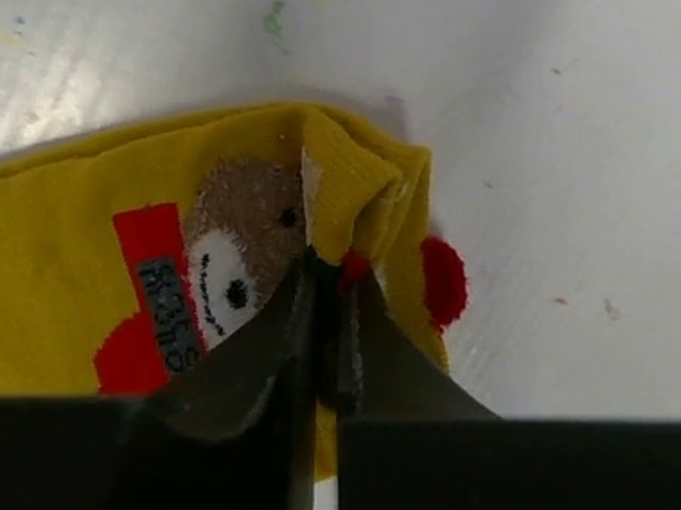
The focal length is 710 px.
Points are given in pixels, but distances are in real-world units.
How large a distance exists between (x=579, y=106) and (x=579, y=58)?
0.011 metres

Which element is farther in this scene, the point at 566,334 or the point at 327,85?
the point at 566,334

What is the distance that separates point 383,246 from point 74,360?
0.215 ft

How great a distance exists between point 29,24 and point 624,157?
0.131 m

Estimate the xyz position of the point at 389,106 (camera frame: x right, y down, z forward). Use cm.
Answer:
(1.0, -3.2, 14.8)

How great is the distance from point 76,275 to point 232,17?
59 millimetres

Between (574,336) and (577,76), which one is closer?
(577,76)

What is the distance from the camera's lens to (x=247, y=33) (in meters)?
0.138

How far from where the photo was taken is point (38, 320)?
0.458 feet

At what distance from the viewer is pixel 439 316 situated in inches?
6.26

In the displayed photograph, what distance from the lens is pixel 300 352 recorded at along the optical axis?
0.314 ft

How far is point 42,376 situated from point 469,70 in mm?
108

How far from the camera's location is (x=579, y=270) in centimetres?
17.0

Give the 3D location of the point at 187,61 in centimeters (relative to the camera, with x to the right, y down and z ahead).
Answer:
(-3.0, -3.8, 13.8)

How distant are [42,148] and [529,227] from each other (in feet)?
0.351

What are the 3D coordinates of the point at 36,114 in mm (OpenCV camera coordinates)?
(-59, -28, 136)

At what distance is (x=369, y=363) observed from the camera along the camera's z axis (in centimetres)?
9.2

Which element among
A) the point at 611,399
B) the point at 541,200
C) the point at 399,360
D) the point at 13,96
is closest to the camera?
the point at 399,360

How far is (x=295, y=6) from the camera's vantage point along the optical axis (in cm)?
13.8

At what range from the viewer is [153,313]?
0.143 metres

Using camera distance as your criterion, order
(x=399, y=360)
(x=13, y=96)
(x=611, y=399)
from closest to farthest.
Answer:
(x=399, y=360) → (x=13, y=96) → (x=611, y=399)

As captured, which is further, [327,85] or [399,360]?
[327,85]

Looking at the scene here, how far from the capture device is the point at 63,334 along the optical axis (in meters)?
0.142
